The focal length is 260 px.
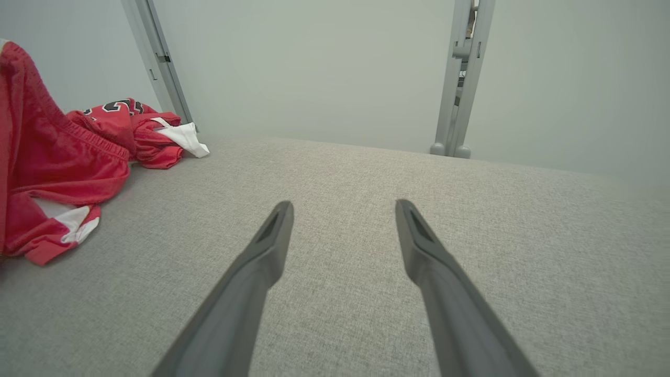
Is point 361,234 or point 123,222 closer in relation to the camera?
point 361,234

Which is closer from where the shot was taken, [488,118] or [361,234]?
[361,234]

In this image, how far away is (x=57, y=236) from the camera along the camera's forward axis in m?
0.27

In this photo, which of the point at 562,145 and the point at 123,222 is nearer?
the point at 123,222

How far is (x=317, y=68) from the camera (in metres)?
0.78

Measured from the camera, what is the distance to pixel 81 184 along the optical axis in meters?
0.32

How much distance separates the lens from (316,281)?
214 mm

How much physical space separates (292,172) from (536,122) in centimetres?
63.6

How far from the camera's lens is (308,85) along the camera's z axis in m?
0.81

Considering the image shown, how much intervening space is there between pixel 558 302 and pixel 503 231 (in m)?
0.08

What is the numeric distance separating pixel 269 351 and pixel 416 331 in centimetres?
10.2

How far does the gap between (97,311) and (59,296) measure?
5.6 centimetres

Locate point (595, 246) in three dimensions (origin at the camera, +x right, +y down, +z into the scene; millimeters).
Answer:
(239, 54, 227)

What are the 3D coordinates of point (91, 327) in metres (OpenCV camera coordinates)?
(-0.199, 0.114, 0.201)

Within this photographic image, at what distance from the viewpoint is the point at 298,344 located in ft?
0.58

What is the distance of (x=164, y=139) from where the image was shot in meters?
0.42

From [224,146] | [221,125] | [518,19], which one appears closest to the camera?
[224,146]

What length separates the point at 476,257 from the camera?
0.731 ft

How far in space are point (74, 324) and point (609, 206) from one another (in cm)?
54.0

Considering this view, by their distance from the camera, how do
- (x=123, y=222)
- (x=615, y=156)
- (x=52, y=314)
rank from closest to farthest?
1. (x=52, y=314)
2. (x=123, y=222)
3. (x=615, y=156)

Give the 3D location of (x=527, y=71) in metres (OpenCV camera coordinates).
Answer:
(0.449, -0.270, 0.588)

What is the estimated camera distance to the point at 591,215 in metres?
0.26

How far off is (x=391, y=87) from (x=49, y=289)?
760 mm
